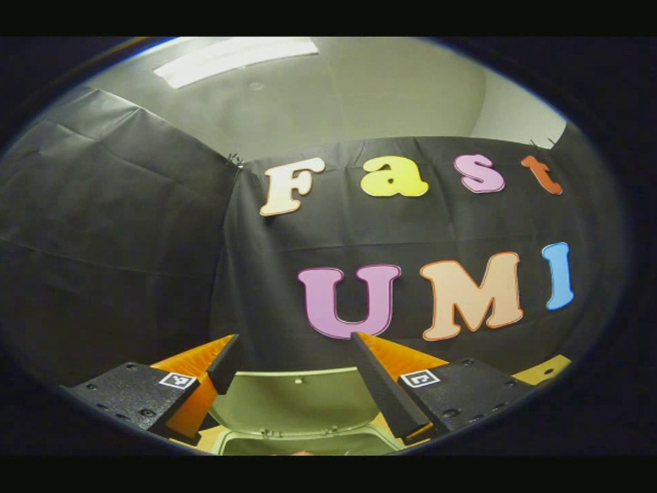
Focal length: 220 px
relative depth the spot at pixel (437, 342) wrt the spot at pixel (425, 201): -0.129 m
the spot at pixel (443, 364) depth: 0.081 m
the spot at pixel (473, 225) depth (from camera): 0.577 m
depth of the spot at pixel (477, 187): 0.616 m
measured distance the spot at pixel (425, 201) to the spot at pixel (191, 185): 0.876 m
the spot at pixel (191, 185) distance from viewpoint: 0.709 m
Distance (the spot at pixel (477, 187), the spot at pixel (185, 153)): 1.159 m
